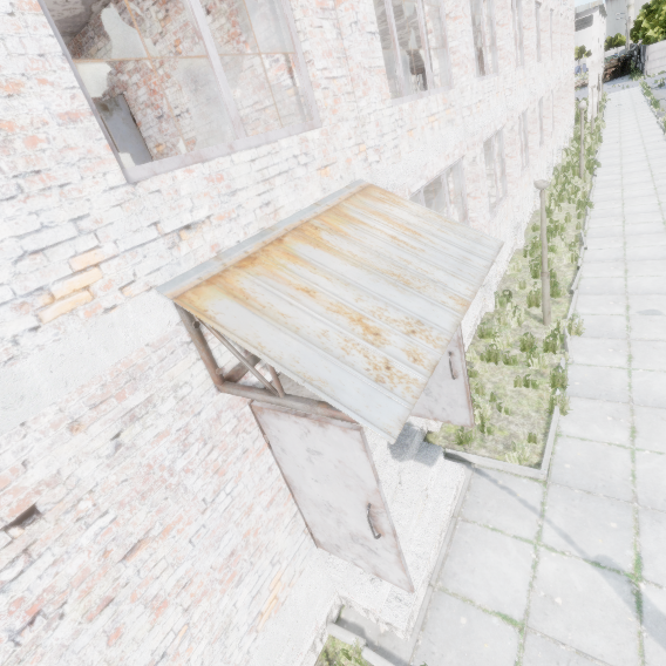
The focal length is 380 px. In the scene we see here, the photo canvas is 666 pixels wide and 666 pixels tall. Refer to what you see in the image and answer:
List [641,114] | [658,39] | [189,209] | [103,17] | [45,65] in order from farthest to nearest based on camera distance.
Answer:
[658,39] > [641,114] > [103,17] > [189,209] > [45,65]

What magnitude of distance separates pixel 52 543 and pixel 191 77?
5.84m

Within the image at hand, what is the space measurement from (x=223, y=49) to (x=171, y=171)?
3.32 metres

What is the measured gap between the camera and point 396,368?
8.46 feet

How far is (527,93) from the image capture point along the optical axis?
1373 centimetres

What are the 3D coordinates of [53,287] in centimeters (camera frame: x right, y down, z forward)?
(-164, -27, 216)

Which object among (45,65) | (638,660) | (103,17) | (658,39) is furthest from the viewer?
(658,39)

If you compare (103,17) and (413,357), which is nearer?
(413,357)

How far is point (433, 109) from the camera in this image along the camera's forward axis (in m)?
6.62

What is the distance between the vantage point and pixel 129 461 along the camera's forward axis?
260 cm

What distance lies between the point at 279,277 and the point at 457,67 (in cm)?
736

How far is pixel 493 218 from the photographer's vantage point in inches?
424

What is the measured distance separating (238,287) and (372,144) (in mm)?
3115

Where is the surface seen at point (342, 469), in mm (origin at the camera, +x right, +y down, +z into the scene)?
(80, 1147, 3215)

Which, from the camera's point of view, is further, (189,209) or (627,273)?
(627,273)

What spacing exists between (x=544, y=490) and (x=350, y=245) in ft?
15.4

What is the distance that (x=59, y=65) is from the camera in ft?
6.88

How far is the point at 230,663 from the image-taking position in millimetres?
3476

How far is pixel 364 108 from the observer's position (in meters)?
4.59

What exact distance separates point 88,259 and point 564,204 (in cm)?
1827

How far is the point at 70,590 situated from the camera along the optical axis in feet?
7.75

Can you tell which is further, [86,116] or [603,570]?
[603,570]

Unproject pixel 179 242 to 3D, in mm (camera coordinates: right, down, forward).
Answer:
(-1159, -690, 2792)
